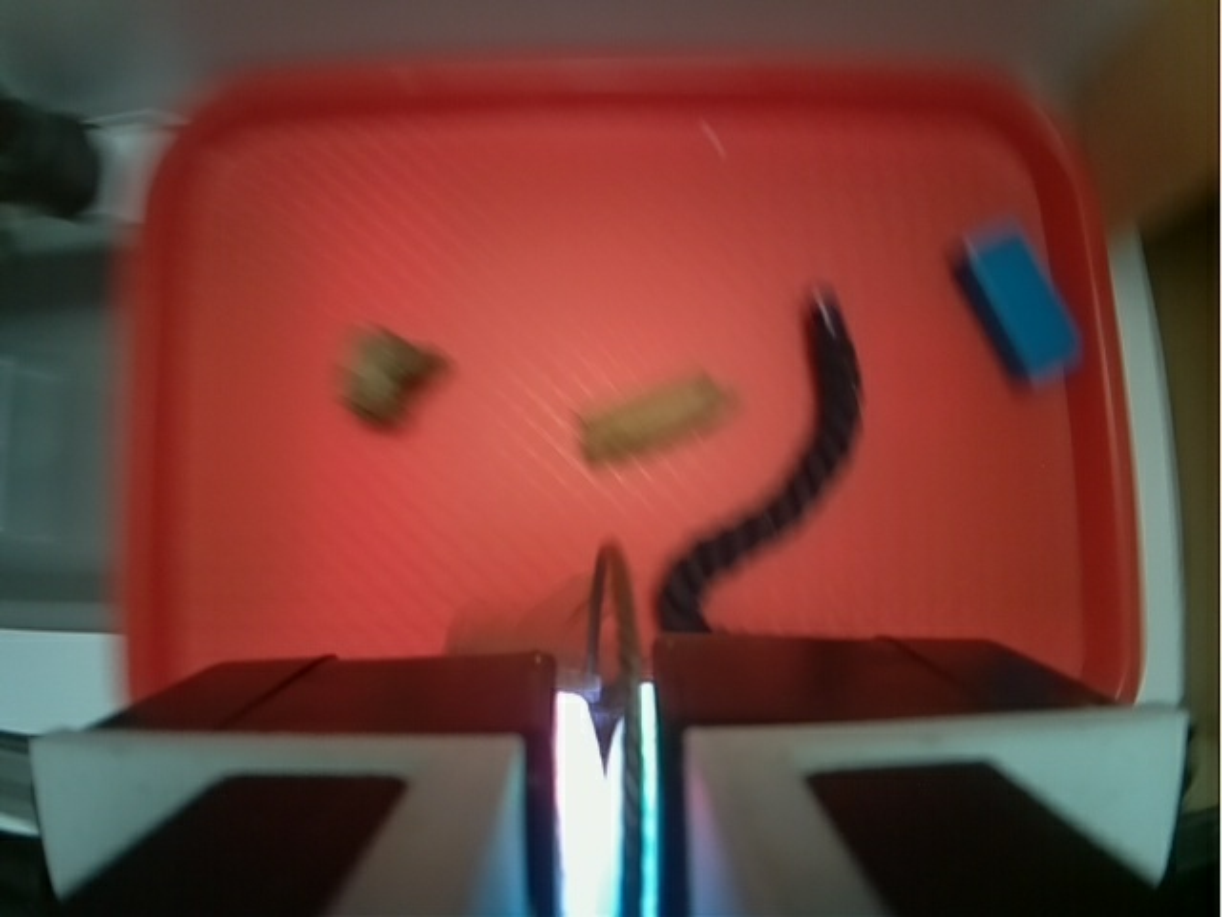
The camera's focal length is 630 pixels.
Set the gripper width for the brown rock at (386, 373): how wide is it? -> I'd estimate 3.0 cm.
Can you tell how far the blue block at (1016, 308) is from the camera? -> Somewhere near 25.6 cm.
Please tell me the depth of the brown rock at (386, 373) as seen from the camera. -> I'd estimate 24.3 cm.
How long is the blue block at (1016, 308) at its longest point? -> Around 6.8 cm, longest side.
